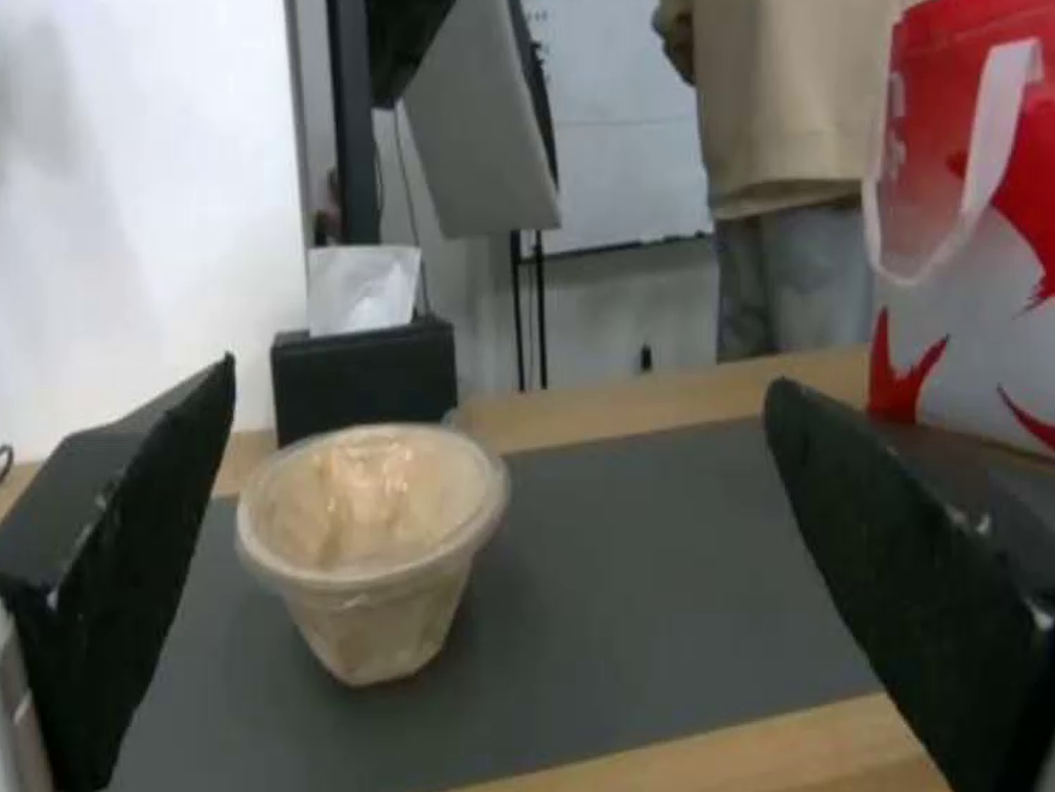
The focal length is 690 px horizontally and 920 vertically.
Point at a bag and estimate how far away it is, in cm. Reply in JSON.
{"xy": [994, 217], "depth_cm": 51.0}
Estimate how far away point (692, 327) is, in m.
3.296
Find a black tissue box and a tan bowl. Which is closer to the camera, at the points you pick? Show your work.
Black tissue box: at (391, 375), depth ≈ 75.7 cm
Tan bowl: at (362, 521), depth ≈ 47.0 cm
Depths: 47.0 < 75.7
Closer to the camera: tan bowl
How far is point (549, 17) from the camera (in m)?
2.913
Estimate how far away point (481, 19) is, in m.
1.776
